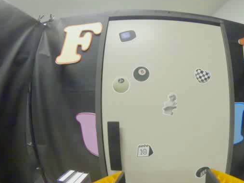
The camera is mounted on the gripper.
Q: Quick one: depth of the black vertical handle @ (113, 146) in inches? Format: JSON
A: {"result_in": 15.4}
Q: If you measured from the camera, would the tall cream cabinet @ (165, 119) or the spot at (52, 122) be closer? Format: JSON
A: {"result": "tall cream cabinet @ (165, 119)"}
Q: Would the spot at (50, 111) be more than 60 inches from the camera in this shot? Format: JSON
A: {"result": false}
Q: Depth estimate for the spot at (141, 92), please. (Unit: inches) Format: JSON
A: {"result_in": 16.0}
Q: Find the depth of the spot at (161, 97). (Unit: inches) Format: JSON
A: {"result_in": 15.6}
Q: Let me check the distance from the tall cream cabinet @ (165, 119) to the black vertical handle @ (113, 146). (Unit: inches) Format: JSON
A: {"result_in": 6.3}
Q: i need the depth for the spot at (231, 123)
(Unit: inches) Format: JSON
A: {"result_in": 13.9}
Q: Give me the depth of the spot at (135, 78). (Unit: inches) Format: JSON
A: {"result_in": 16.3}
